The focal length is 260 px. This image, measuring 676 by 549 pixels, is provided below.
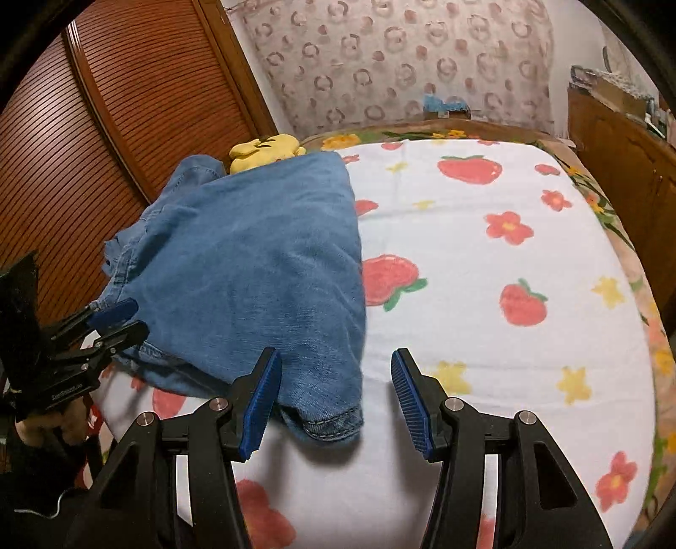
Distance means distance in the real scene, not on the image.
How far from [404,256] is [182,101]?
1022 mm

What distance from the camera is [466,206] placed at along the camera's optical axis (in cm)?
21.6

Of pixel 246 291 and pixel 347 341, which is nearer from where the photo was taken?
pixel 347 341

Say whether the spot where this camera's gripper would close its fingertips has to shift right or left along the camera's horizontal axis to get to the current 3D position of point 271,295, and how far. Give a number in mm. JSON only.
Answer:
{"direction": "left", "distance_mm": 38}

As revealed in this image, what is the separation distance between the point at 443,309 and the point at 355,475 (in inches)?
4.52

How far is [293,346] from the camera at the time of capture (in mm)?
131

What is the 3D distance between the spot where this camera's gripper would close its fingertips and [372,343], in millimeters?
38

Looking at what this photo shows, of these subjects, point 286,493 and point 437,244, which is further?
point 437,244

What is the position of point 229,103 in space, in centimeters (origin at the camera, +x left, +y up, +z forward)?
(45.8, 83.3, 87.1)

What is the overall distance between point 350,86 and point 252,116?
3.314 feet

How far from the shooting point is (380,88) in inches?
58.23

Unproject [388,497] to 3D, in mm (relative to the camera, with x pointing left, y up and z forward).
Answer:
(-28, -105, 99)

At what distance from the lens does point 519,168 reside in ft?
0.778

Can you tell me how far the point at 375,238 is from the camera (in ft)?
0.717

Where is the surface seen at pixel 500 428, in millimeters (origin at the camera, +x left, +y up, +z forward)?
(-56, -46, 65)

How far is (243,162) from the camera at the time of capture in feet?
2.870

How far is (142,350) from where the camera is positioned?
16.9 cm

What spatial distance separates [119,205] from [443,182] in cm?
83.6

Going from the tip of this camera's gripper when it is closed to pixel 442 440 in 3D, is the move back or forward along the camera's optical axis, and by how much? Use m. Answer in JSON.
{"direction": "back", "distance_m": 0.064}

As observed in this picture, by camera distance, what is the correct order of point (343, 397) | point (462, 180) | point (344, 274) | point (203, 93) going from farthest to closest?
1. point (203, 93)
2. point (462, 180)
3. point (344, 274)
4. point (343, 397)

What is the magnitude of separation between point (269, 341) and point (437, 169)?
0.271m

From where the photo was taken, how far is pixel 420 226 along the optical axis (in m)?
0.214

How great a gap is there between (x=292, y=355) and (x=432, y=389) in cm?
7.1

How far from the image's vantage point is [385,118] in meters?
1.664

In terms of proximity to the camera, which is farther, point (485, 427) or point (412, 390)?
point (412, 390)

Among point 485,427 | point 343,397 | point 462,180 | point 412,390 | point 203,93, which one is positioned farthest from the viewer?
point 203,93

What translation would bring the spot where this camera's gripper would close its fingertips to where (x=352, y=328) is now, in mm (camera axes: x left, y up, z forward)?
(-10, 16, 15)
